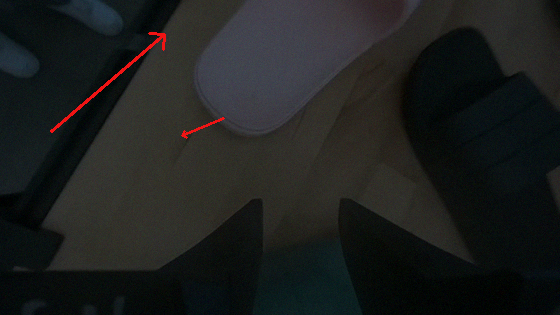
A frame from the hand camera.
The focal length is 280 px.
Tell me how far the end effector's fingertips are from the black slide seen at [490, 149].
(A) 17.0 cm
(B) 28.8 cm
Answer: (A)
